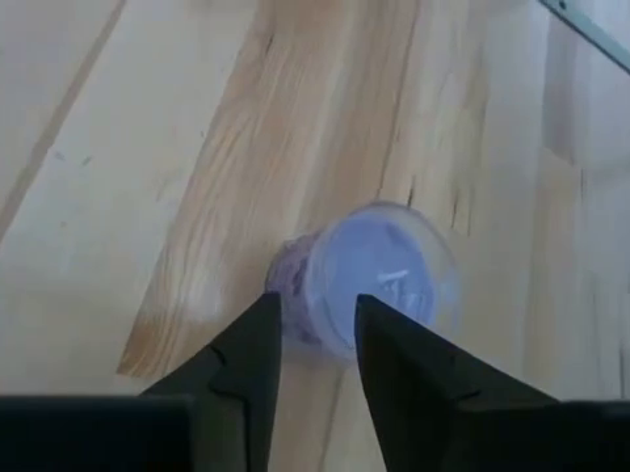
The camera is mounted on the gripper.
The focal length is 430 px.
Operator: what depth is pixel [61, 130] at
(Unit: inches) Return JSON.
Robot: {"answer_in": 5.0}
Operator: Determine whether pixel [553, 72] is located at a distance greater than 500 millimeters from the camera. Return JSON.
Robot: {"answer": false}
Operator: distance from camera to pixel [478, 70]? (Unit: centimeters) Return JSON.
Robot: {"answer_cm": 23.6}
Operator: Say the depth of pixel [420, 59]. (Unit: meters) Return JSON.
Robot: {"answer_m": 0.216}
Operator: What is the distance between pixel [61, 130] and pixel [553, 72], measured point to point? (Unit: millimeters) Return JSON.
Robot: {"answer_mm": 274}
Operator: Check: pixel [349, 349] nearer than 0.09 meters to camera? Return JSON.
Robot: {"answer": false}
